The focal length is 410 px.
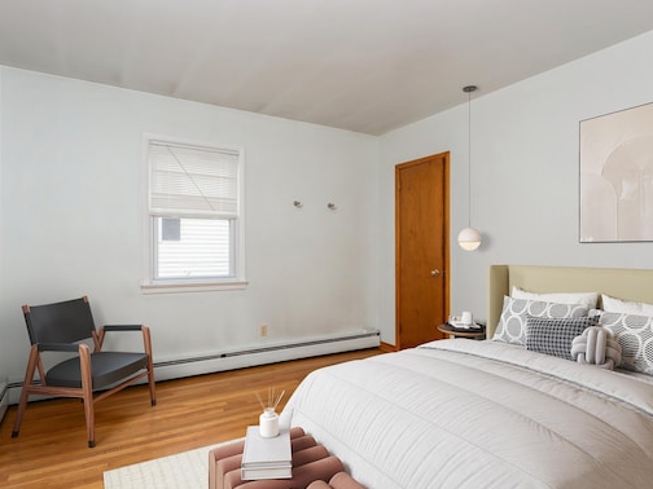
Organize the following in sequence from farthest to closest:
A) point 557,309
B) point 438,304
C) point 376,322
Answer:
point 376,322 > point 438,304 > point 557,309

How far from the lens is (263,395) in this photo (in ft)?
11.1

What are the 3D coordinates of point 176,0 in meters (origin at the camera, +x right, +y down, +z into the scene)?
(-0.85, -1.38, 2.34)

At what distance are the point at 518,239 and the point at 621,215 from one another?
0.76 metres

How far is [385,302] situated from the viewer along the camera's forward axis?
16.2ft

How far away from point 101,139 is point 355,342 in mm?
3290

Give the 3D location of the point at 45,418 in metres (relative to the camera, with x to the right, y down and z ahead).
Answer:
(-2.00, 1.24, 2.86)

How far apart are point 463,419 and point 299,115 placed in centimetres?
353

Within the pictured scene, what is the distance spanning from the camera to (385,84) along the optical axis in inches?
139

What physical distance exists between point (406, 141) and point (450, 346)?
2.71m

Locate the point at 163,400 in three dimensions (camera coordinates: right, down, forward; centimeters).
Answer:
(-129, 124, 322)

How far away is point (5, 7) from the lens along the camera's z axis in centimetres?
238

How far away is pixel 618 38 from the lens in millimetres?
2789

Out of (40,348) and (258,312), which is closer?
(40,348)

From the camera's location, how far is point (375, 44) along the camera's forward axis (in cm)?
284

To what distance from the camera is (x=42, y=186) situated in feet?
10.6

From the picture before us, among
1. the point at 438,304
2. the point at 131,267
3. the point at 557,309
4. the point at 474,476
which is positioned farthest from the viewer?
the point at 438,304

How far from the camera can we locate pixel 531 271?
326 centimetres

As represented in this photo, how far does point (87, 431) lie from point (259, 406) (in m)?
1.16

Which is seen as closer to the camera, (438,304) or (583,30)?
(583,30)

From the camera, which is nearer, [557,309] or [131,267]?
[557,309]

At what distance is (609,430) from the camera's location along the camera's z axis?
1.46 meters

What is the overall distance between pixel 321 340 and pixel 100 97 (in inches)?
124
